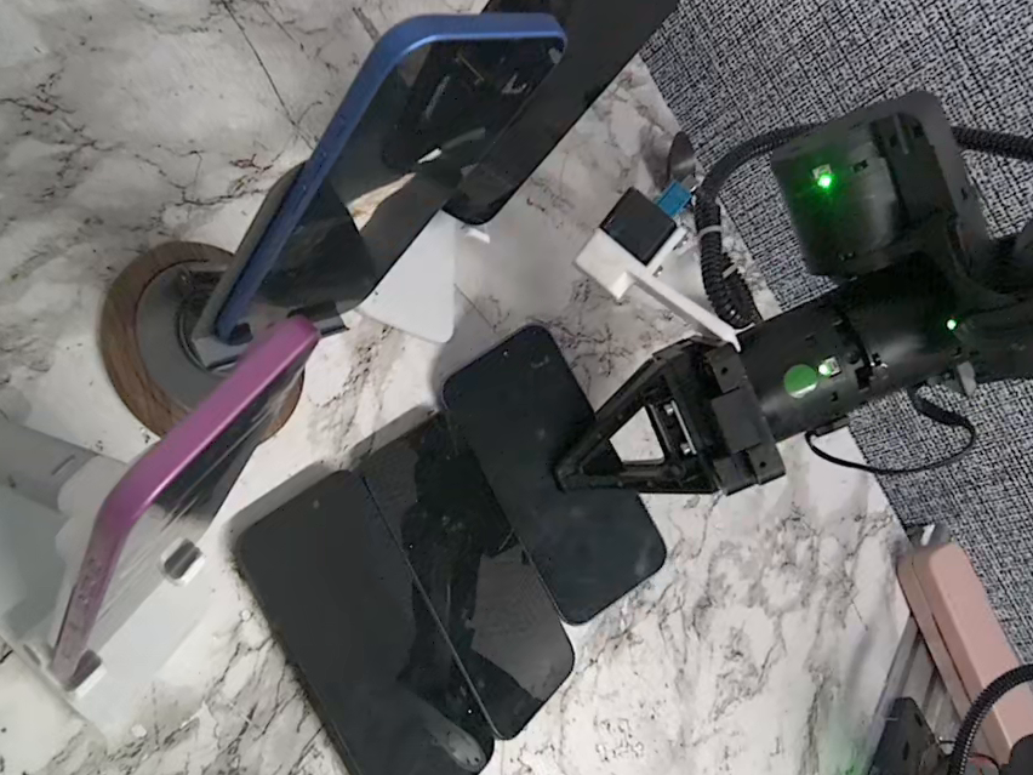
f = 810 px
Query: Work out how far the black phone located at (423, 479) is from the camera's viewpoint. Use millimeters. Format: JSON
Result: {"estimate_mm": 407}
Query: Please, the length of the black phone located at (423, 479) (millimeters)? Format: JSON
Result: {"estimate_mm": 144}
